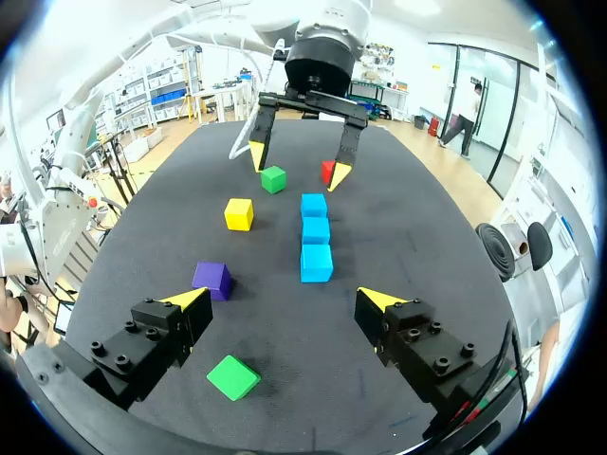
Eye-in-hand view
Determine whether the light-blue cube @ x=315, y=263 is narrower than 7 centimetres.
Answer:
yes
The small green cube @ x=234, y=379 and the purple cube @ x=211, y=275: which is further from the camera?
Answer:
The purple cube, by depth.
